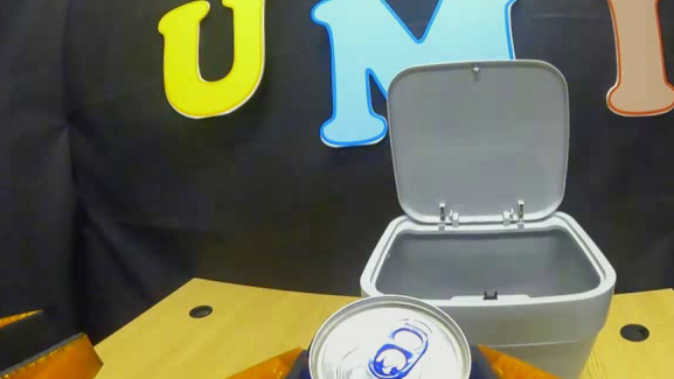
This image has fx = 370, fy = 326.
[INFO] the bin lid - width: 192 mm
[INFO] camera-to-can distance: 128 mm
